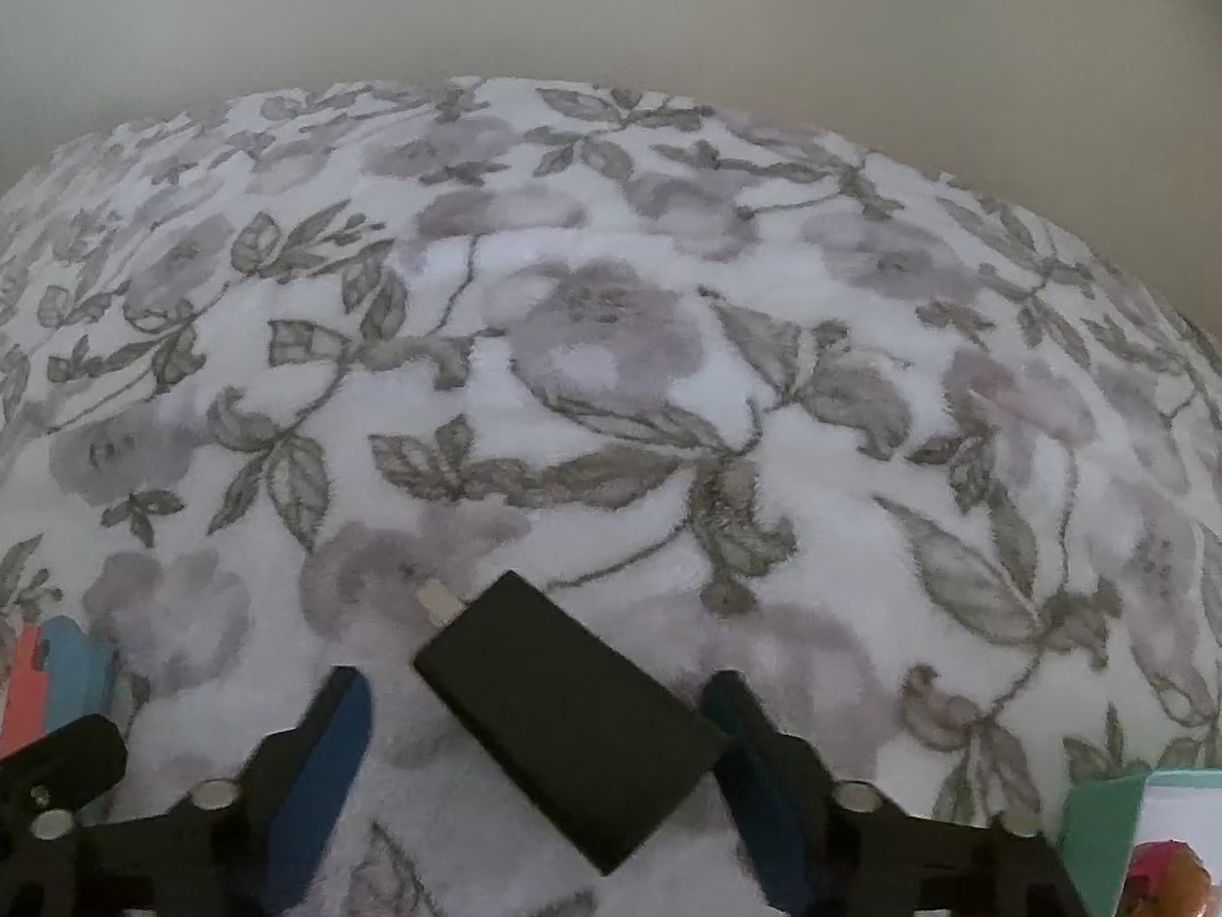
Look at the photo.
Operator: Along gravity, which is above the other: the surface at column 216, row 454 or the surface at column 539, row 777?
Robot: The surface at column 539, row 777
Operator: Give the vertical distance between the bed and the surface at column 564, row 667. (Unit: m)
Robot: Approximately 0.036 m
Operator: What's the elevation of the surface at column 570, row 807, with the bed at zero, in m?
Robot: Approximately 0.038 m
